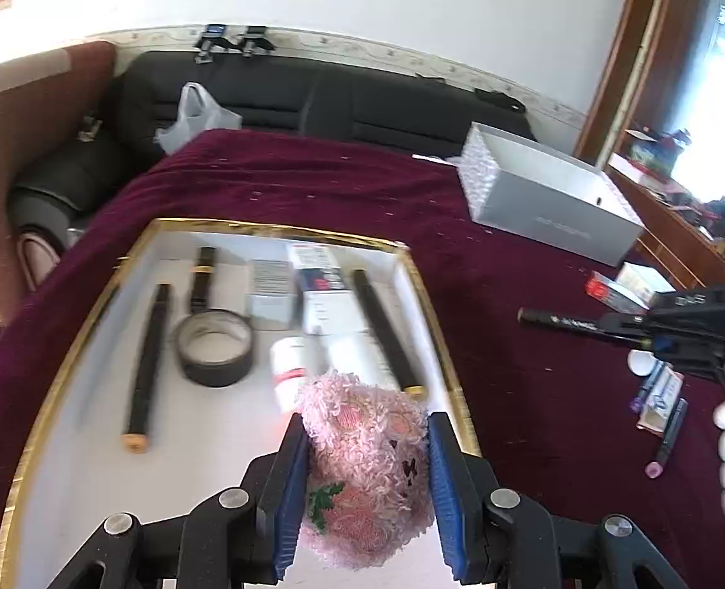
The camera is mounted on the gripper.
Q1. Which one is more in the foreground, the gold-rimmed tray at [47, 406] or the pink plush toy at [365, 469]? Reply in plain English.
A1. Checking the gold-rimmed tray at [47, 406] against the pink plush toy at [365, 469], the one with less depth is the pink plush toy.

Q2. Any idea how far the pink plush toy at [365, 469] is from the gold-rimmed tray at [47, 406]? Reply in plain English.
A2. The distance separating the pink plush toy at [365, 469] and the gold-rimmed tray at [47, 406] is roughly 6.8 inches.

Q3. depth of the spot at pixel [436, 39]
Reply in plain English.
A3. Measured from the camera, the spot at pixel [436, 39] is 57.8 inches away.

